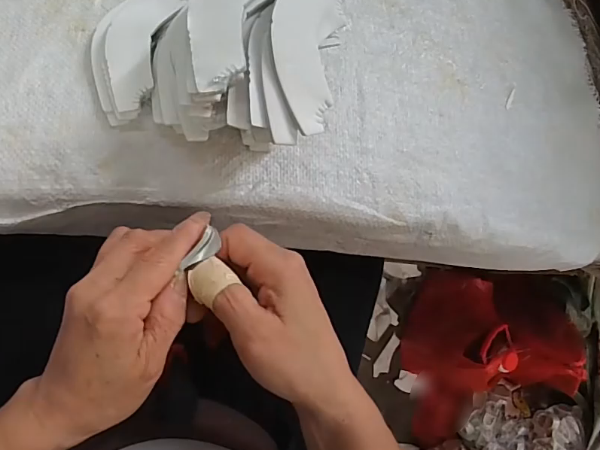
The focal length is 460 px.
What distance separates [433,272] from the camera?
1.16 meters

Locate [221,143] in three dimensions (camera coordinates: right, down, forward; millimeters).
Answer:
(-53, -58, 322)

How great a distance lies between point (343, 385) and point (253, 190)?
149 mm

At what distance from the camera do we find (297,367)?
0.22 m

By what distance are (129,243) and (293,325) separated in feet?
0.32

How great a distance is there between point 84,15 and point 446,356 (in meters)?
0.86

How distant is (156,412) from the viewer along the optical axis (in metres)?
0.34

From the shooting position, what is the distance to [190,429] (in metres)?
0.34

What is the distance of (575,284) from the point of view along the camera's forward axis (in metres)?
0.93

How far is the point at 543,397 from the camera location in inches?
43.83

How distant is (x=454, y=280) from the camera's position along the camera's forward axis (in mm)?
1067

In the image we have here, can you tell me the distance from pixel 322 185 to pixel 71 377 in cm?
22.0

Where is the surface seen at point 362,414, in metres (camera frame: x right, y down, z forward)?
(0.040, 0.102, 0.244)

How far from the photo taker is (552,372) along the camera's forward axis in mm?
851

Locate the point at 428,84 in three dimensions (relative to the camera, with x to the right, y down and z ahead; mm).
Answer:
(124, -127, 398)

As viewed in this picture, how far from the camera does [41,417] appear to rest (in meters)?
0.20
